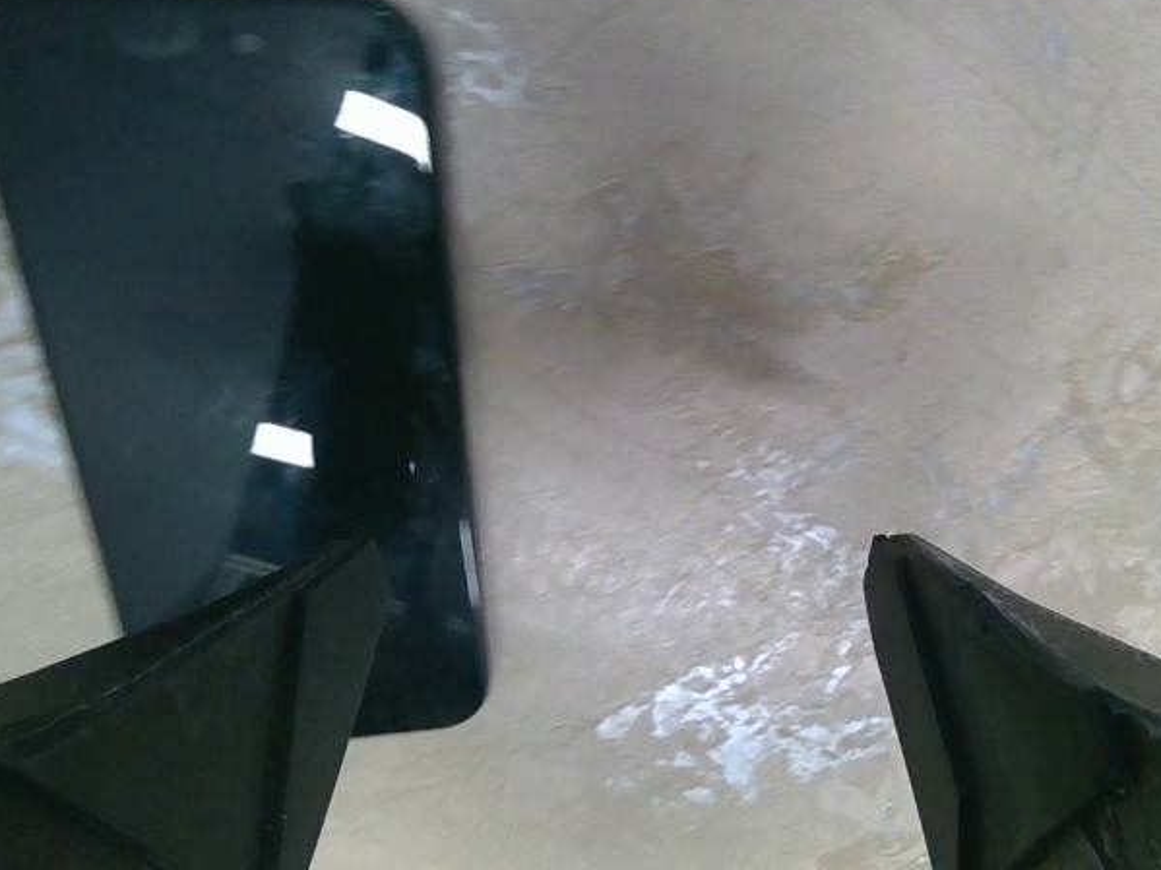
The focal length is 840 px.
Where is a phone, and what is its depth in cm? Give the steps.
Pixel: (204, 119)
Edges: (51, 372), (456, 337)
Size in the image = sqrt((456 - 51)**2 + (372 - 337)**2) = 407 px
Actual size ~ 7.3 cm
Distance from the camera = focal length * actual size / size in the image = 840 * 7.3 / 407 = 15.1 cm
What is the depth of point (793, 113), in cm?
15.9
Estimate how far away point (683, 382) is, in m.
0.173
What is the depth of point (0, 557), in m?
0.162
